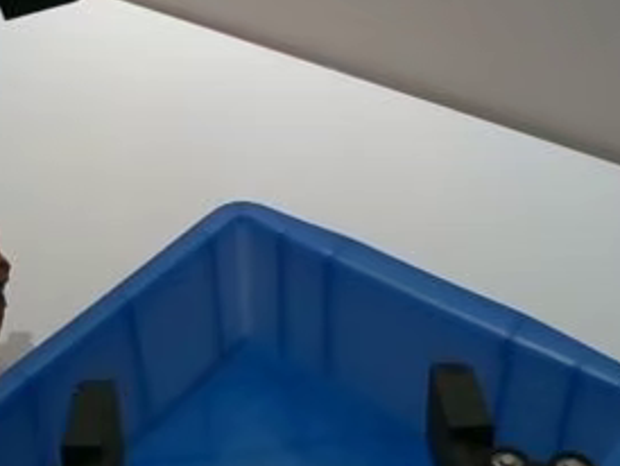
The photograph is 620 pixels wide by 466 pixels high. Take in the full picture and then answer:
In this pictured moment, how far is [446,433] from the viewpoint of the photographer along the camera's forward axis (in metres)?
0.161

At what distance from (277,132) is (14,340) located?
20.6 cm

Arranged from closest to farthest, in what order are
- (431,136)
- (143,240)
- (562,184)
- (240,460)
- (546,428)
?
1. (546,428)
2. (240,460)
3. (143,240)
4. (562,184)
5. (431,136)

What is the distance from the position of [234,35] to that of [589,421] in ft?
1.350

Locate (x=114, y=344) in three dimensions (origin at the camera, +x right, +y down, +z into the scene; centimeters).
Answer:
(-7.1, 4.0, 32.1)

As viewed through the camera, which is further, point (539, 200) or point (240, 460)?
point (539, 200)

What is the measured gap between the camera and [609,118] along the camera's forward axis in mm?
510

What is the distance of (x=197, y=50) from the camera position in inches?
23.90

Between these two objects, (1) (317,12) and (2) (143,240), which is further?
(1) (317,12)

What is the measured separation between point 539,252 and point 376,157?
0.363ft

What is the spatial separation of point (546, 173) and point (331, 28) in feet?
0.574

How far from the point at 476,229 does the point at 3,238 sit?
24.7cm

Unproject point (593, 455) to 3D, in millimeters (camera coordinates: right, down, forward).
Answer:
(95, 74, 310)

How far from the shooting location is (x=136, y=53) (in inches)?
23.79

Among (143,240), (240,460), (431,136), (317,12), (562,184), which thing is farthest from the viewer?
(317,12)

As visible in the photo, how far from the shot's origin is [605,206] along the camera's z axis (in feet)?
1.577

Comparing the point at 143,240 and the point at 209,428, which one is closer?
the point at 209,428

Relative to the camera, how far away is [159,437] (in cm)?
35.5

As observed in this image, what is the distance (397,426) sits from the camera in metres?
0.362

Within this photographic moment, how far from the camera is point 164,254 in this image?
0.338 meters

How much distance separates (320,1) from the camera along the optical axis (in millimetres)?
579

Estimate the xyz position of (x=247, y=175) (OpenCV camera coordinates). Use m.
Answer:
(-0.035, -0.033, 0.502)

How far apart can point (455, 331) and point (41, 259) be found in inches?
8.95
